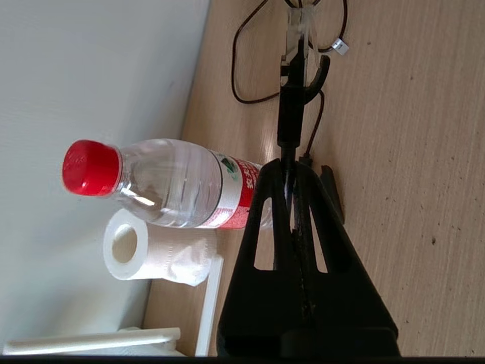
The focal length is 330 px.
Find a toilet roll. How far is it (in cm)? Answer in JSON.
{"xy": [151, 252], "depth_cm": 33.1}
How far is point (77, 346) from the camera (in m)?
0.338
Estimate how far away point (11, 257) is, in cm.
33.2
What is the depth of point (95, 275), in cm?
40.2
